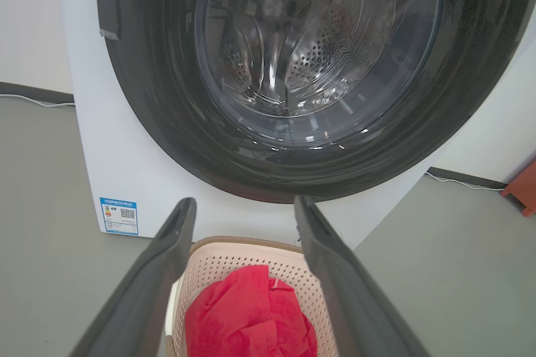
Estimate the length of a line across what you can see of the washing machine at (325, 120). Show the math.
True span ≈ 56.7 cm
Edges: (78, 120), (467, 120)
Span in pixels = 467 - 78 = 389 px
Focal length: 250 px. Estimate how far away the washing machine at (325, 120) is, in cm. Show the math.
Distance = focal length * true span / span in pixels = 250 * 56.7 / 389 = 36.4 cm
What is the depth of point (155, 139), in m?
0.358
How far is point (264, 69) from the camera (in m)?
0.367
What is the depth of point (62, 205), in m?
0.597
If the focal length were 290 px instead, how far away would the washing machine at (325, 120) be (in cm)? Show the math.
Distance = focal length * true span / span in pixels = 290 * 56.7 / 389 = 42.3 cm
